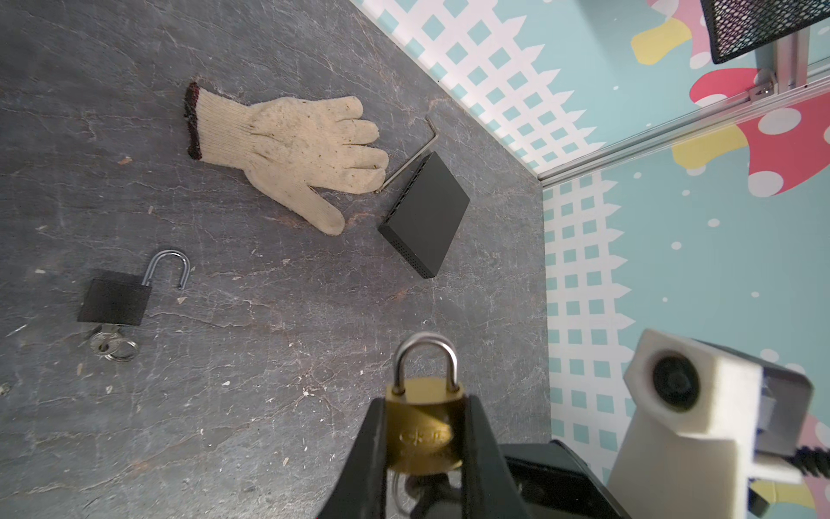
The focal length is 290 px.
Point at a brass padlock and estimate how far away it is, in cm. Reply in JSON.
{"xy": [425, 402], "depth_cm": 8.3}
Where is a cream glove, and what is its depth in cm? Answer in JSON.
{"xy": [292, 141], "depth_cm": 32.1}
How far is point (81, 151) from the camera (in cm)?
21.6
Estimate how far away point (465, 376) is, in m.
0.450
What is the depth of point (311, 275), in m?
0.317
